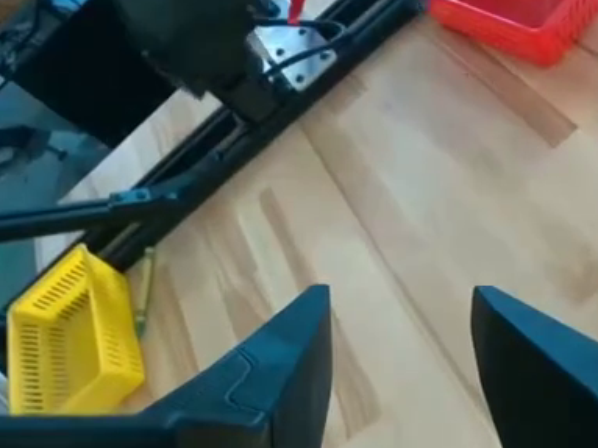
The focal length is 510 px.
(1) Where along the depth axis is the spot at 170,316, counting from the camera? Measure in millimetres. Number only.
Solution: 492
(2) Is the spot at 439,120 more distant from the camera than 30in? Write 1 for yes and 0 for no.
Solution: 0
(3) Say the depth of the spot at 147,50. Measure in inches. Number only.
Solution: 15.8
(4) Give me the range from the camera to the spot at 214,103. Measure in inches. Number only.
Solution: 23.1
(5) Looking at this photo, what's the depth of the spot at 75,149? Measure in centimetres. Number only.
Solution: 188.9
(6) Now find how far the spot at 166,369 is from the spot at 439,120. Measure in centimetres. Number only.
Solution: 32.1
